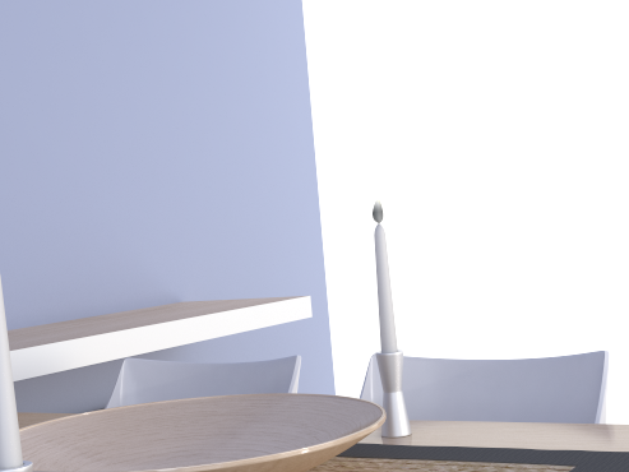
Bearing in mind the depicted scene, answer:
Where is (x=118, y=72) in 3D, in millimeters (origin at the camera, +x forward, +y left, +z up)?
(3284, 571, 475)

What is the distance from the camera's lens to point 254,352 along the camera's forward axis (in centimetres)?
379

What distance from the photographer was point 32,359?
89.5 inches

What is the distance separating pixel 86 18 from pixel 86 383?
102 cm

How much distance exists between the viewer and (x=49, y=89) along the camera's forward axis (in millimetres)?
3032

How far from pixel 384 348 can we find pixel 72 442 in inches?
18.5

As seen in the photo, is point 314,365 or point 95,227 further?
point 314,365

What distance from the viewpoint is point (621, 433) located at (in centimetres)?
154

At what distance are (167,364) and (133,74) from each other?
125 cm

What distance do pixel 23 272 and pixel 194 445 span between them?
59.6 inches

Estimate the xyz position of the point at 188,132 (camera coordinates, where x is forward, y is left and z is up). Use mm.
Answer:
(3555, 398, 326)

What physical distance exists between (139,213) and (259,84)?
0.83m

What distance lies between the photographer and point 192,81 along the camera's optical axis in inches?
141

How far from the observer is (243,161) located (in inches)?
150

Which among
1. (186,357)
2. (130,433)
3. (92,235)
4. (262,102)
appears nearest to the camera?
(130,433)

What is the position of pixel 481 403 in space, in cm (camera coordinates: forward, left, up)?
(201, -30, -30)

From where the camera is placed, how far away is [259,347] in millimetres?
3813

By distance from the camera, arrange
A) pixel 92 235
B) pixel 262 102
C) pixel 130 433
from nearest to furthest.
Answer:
pixel 130 433, pixel 92 235, pixel 262 102

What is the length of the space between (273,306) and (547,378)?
1.23 metres

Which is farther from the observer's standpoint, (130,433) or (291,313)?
(291,313)

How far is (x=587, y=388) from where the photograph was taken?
187cm

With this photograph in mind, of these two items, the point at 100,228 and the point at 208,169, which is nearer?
the point at 100,228

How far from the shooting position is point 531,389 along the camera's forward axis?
6.43 feet
